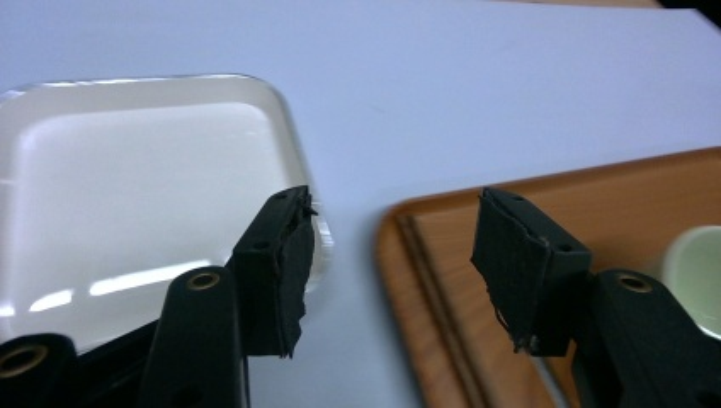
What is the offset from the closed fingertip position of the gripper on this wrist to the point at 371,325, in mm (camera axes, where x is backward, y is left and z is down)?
(-74, 4, 55)

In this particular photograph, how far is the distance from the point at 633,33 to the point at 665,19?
0.09 metres

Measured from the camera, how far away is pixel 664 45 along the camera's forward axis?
439 mm

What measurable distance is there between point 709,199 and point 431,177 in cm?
24.4

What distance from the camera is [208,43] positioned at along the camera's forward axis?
0.864ft

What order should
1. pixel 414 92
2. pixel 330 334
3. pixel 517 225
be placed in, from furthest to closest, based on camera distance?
pixel 414 92 → pixel 330 334 → pixel 517 225

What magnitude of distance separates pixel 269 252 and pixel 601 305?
2.46 inches

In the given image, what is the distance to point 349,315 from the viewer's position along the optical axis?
186 millimetres

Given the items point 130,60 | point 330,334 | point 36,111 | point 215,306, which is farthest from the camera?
point 130,60

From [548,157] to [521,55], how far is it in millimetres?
126

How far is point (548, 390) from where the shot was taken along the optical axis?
18.4 cm

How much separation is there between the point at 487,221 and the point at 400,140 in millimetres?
165

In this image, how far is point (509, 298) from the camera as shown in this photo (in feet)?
0.28

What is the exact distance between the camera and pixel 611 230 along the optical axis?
0.25 m

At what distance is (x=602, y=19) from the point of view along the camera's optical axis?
435 millimetres

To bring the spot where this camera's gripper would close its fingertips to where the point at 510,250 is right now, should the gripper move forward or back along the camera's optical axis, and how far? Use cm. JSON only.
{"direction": "back", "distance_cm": 2.7}

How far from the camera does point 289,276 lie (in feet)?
0.27

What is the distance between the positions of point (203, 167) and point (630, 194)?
302mm

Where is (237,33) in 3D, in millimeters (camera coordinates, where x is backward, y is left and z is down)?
(-276, 92, -128)

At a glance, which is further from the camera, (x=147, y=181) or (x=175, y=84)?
(x=175, y=84)

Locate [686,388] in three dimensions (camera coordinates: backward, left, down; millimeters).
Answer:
(-48, -43, 24)

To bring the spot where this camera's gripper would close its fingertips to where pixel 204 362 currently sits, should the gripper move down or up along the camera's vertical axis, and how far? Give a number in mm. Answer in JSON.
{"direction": "down", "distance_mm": 16}

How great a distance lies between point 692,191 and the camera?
0.30m

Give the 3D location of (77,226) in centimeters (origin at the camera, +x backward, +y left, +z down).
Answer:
(-17.7, 13.6, 1.1)

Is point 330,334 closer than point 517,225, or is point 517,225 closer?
point 517,225

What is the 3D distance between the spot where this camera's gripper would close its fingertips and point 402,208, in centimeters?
10.0
